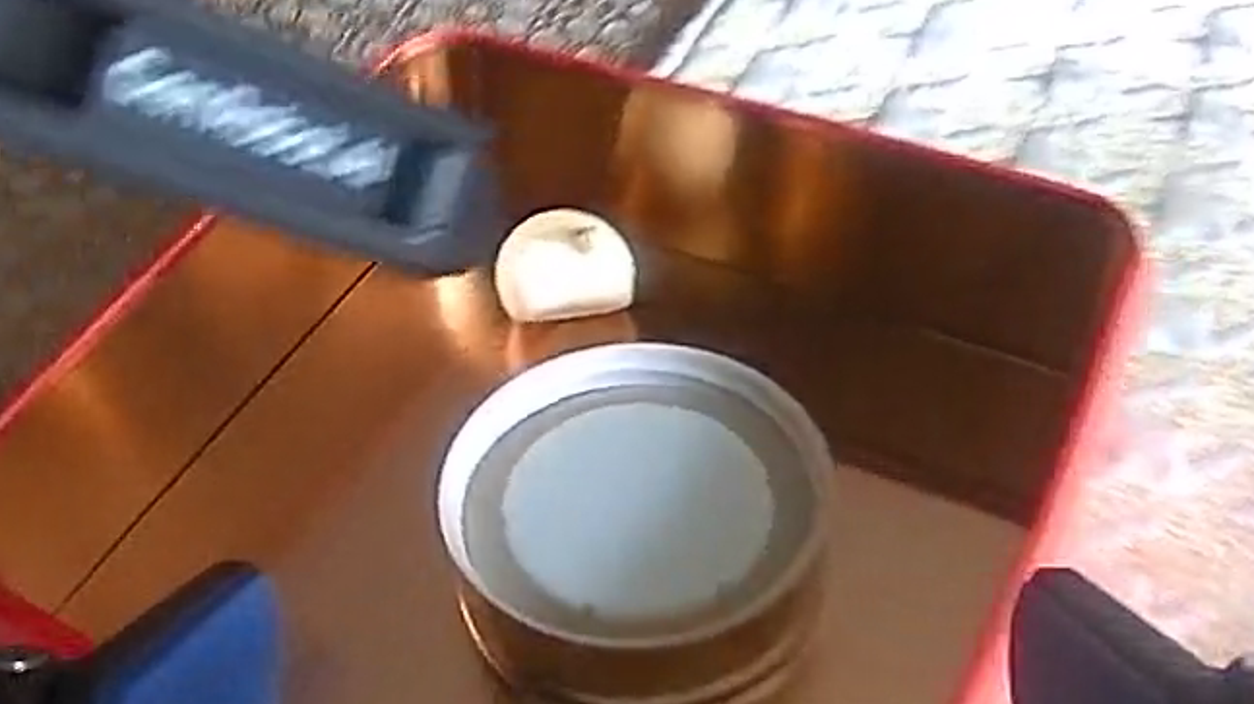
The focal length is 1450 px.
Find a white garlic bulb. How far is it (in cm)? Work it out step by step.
Position in the image: (564, 264)
Endpoints: (492, 272), (633, 258)
Apparent size = √((633 - 492)² + (272 - 258)²) = 142 px
Actual size ≈ 3.3 cm
Distance from the camera = focal length · actual size / apparent size = 1450 · 3.3 / 142 = 33.7 cm
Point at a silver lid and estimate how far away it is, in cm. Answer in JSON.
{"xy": [627, 501], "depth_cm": 28.2}
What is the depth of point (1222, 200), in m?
0.388
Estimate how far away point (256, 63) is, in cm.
14.0
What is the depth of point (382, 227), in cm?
16.2
